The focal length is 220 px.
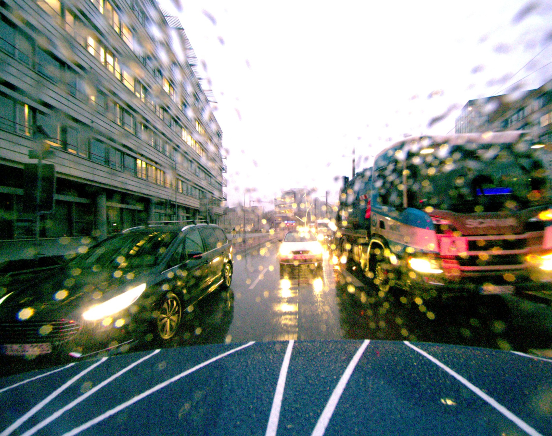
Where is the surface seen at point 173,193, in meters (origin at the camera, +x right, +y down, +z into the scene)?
(-10.92, -2.66, 25.18)

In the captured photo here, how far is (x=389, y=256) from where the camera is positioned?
13.0ft

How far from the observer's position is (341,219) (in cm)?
889

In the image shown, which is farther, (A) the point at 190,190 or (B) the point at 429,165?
(A) the point at 190,190

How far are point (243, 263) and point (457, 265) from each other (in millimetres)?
9175

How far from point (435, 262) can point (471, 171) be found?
118 inches

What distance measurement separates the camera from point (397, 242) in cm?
379

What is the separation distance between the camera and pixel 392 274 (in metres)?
3.92

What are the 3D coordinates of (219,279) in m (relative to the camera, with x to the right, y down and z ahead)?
(-1.31, 1.43, 5.27)

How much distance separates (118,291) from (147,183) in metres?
20.1

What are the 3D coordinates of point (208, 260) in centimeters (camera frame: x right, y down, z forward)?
(-147, 94, 502)

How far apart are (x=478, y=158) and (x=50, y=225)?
735 inches

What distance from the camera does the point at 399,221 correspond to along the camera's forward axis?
3715 millimetres

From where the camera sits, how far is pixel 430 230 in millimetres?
3244

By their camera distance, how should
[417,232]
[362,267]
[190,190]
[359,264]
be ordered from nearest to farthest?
[417,232] < [362,267] < [359,264] < [190,190]

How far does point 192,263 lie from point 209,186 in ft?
119

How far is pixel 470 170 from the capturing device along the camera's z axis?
478 cm

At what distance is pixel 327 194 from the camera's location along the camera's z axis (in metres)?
51.3

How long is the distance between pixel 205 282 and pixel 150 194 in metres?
19.1

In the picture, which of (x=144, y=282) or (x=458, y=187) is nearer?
(x=144, y=282)

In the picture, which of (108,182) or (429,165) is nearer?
(429,165)

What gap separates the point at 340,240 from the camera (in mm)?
8937

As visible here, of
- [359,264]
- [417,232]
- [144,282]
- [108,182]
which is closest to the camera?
[144,282]
